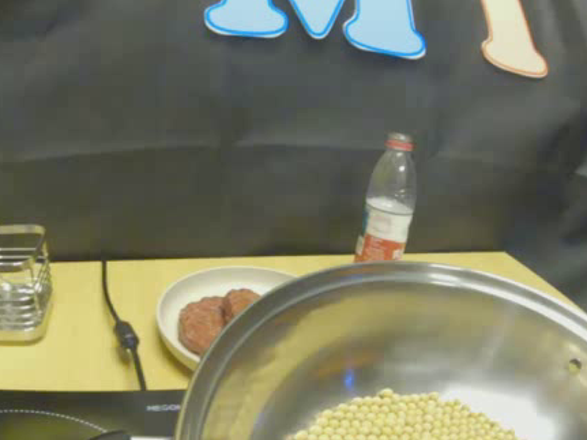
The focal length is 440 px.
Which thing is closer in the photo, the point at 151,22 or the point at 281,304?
the point at 281,304

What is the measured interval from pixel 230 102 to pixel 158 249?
0.839 ft

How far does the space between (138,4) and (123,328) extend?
442 mm

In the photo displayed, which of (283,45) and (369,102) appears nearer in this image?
(283,45)

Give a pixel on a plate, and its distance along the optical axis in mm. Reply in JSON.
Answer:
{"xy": [175, 304], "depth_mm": 456}

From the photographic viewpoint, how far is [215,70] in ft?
1.744

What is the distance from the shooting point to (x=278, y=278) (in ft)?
1.769

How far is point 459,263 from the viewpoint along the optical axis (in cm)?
72.7

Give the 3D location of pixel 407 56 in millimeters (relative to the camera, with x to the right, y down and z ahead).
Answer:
(201, -285, 626)

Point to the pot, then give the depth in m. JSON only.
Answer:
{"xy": [422, 421], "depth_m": 0.236}

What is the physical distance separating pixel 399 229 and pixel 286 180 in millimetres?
179

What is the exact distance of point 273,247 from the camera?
25.90 inches

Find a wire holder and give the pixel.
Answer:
(10, 281)

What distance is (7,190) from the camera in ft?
1.564

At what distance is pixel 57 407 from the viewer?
0.227 metres

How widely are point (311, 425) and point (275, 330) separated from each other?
0.222ft

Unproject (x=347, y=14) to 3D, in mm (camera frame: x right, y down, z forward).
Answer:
(110, -338, 577)

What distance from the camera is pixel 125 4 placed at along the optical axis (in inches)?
18.01

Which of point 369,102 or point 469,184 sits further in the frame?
point 469,184

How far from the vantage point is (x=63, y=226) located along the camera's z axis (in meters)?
0.526
